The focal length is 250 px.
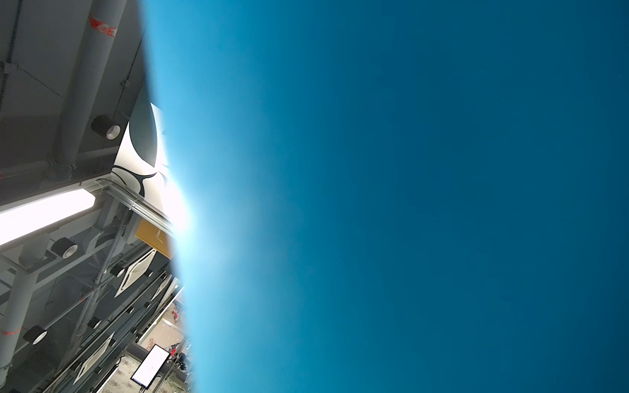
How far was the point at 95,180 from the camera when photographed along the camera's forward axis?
0.71m

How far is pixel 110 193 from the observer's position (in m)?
0.75

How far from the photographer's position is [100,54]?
1.65 meters

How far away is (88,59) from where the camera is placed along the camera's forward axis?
1.63m

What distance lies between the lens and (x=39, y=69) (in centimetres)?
198.3

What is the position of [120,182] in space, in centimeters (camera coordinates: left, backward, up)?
(60.7, -76.4, 4.2)

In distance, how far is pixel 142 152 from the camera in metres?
0.72

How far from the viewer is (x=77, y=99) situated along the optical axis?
67.62 inches

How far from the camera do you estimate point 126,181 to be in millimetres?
761

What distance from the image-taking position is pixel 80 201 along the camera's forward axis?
0.63 m
